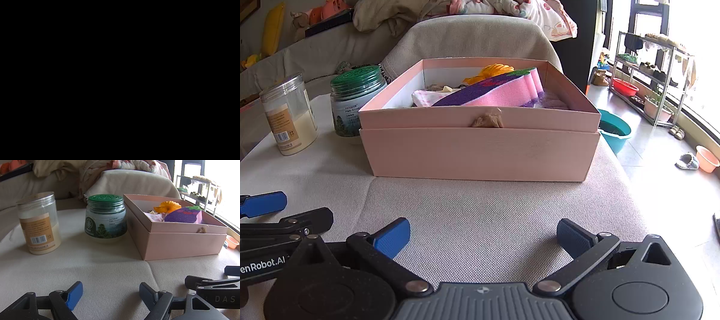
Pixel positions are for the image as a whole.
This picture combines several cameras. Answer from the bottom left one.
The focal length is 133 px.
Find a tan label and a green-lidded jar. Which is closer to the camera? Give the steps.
Tan label: pixel (38, 223), depth ≈ 18.8 cm
Green-lidded jar: pixel (106, 218), depth ≈ 21.7 cm
Depths: 18.8 < 21.7
Answer: tan label
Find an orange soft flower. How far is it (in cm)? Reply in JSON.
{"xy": [168, 205], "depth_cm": 29.1}
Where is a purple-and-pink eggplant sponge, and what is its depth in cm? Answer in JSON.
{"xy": [183, 215], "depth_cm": 22.3}
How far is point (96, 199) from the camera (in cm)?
21.6
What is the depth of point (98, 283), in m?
0.172
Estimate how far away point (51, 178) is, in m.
0.804
